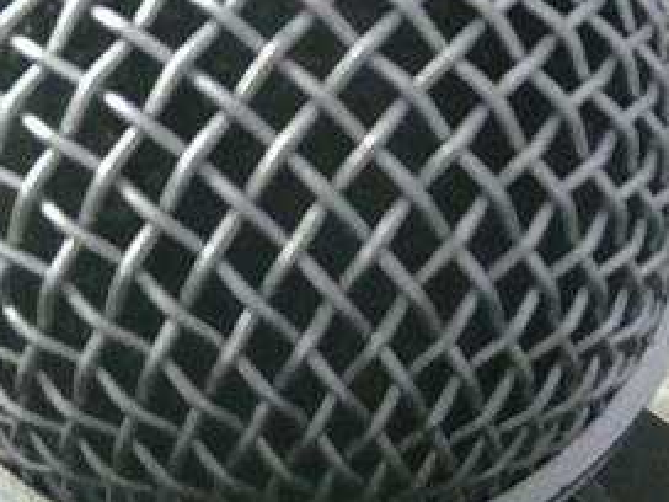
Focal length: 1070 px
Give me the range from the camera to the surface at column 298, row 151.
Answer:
roughly 6.0 centimetres
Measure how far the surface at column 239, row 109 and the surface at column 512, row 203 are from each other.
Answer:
roughly 1.7 centimetres
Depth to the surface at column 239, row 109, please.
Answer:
roughly 6.0 centimetres
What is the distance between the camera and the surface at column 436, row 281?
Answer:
roughly 6.2 centimetres
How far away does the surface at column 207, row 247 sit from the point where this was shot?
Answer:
roughly 6.1 centimetres
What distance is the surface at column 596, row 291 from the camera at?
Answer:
roughly 6.9 centimetres
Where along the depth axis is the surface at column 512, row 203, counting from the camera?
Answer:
roughly 6.3 centimetres
